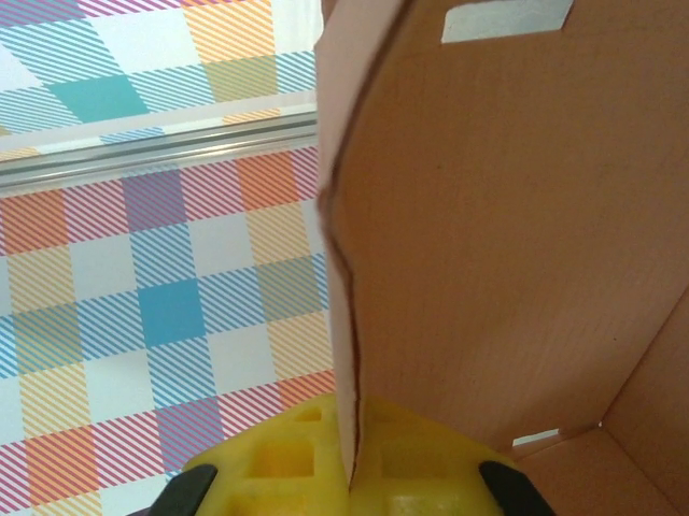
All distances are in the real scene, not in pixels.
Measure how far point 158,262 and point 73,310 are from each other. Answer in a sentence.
That's roughly 13.6 cm.
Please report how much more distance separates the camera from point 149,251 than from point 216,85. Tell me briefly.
9.1 cm farther.
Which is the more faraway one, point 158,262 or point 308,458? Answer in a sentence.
It would be point 158,262.
